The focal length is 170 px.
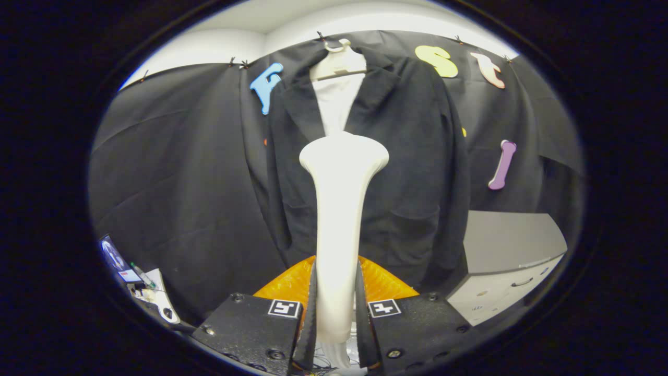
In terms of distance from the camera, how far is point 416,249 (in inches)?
11.48

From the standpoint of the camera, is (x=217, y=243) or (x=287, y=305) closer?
(x=287, y=305)

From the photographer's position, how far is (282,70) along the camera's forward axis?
65.1 centimetres

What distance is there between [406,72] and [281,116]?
284 mm

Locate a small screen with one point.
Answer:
[112,256]

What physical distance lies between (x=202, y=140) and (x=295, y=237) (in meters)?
0.763

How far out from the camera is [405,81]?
226 mm

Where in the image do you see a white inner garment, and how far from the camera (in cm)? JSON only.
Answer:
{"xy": [336, 107], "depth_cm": 29.0}

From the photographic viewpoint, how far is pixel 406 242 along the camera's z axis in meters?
0.295

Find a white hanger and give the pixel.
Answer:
(338, 63)

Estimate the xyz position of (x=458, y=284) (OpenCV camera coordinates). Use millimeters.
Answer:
(279, 249, 249)

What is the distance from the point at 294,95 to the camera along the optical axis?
11.22 inches

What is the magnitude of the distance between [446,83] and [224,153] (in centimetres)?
116.5

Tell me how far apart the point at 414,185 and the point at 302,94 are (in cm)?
29.8

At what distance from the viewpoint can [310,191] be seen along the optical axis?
0.351 m

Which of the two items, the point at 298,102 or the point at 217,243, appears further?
the point at 217,243

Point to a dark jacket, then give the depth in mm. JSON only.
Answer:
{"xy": [412, 156], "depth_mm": 261}

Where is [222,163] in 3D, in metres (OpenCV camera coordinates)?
(-0.628, -0.171, 0.732)

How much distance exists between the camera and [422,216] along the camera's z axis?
276 mm

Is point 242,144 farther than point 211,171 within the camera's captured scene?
Yes

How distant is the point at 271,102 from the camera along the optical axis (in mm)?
345

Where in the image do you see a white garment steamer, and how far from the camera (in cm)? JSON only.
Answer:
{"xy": [339, 209], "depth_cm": 13.4}
